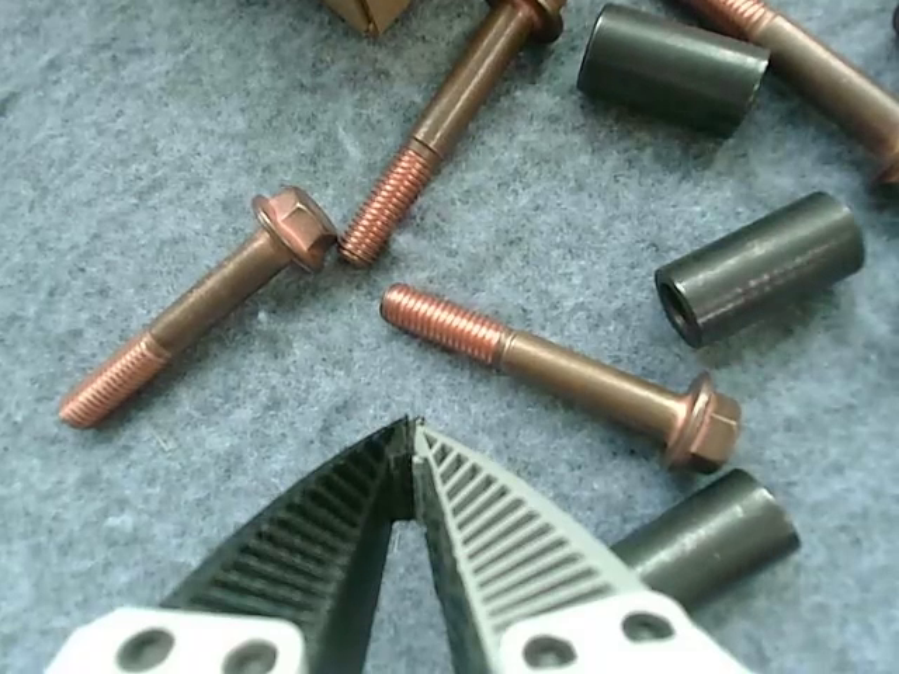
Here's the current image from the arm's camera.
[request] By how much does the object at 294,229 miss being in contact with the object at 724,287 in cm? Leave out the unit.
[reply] 6.7
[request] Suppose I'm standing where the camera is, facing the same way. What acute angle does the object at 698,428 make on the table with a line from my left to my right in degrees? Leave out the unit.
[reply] 19
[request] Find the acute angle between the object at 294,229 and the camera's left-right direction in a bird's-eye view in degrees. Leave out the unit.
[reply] 40
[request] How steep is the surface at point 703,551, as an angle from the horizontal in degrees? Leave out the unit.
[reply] 9
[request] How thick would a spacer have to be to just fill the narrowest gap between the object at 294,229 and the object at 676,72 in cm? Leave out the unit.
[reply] 6.0
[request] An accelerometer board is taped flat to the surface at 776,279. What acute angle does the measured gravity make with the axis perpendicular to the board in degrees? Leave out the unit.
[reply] 17
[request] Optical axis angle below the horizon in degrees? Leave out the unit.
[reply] 80
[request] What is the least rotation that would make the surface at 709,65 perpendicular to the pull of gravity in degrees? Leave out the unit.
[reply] 4
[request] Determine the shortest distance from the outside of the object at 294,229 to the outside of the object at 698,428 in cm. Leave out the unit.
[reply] 1.5
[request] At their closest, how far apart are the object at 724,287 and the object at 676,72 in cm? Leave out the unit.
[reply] 2.0
